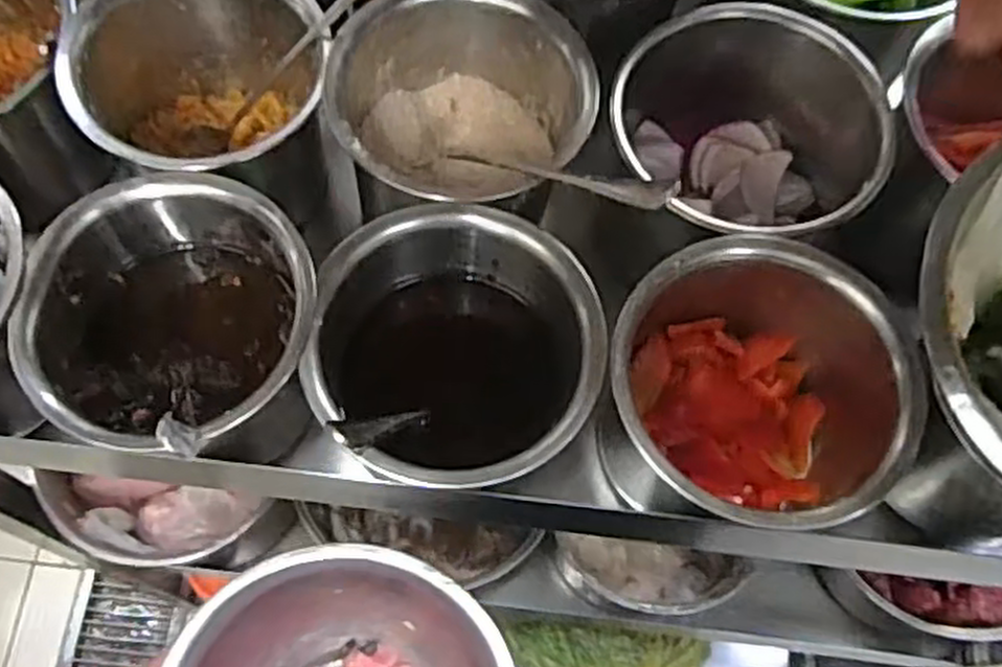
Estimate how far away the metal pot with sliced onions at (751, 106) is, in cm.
39.4
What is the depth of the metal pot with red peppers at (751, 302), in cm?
35.7
